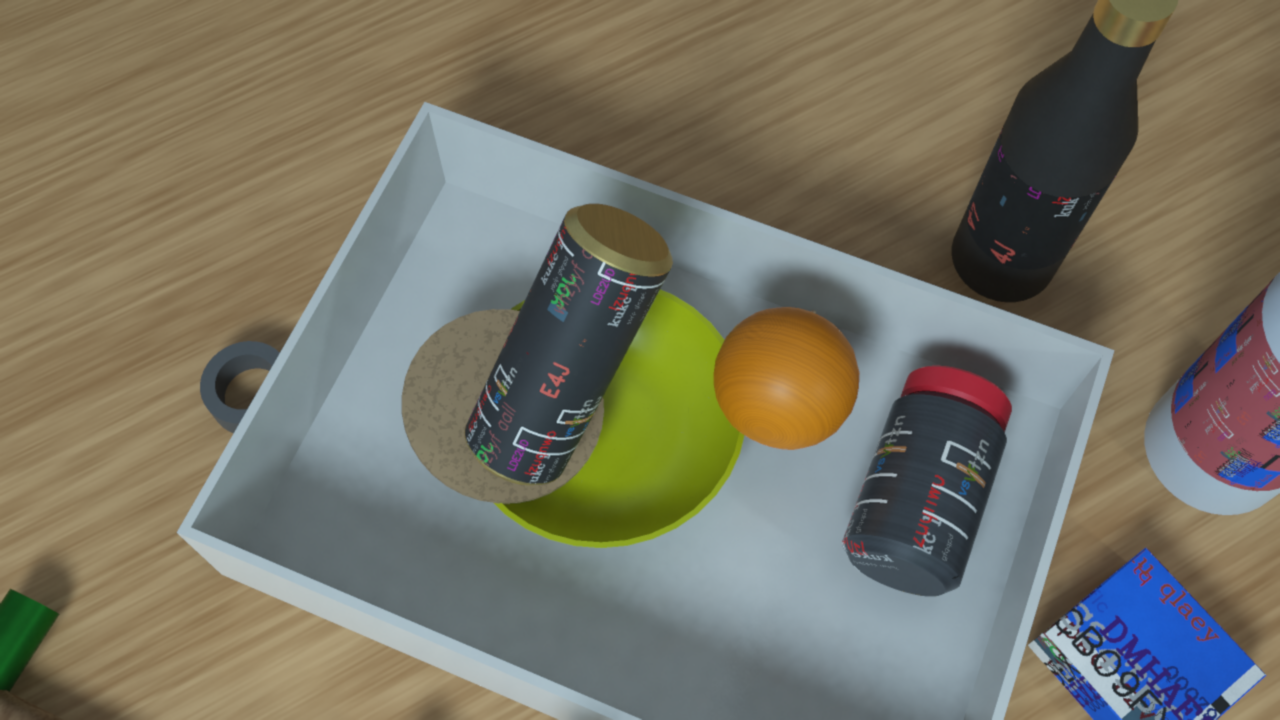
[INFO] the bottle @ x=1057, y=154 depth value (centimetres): 63
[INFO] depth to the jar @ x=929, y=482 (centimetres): 65
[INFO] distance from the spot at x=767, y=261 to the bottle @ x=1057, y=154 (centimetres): 16
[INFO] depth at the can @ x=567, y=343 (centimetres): 60
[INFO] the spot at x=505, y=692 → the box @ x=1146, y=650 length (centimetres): 31
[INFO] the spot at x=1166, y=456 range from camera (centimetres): 70
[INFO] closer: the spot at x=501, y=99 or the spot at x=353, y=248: spot at x=353, y=248
